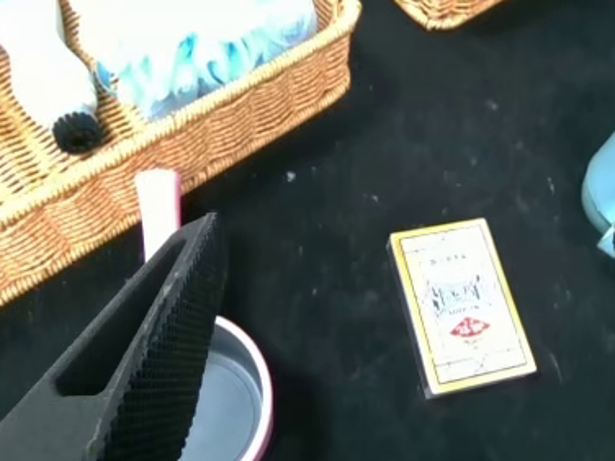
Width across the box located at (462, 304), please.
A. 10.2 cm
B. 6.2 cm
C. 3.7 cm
B
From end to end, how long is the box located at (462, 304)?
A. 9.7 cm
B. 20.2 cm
A
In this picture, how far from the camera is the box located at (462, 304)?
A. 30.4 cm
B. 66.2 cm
A
